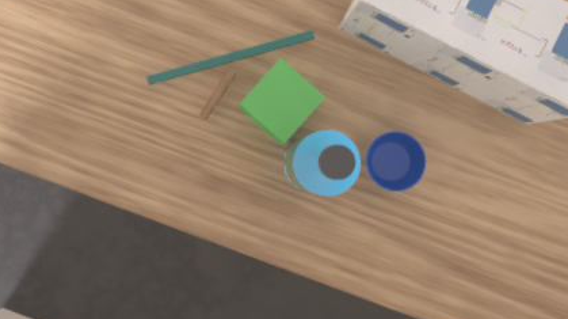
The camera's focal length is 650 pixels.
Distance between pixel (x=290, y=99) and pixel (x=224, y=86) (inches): 3.2 inches
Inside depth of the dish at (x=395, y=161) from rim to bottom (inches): 0.9 inches
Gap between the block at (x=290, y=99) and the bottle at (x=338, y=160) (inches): 0.3 inches
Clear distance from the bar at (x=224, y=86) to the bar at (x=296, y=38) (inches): 0.4 inches
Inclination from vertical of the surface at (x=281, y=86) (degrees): 90 deg
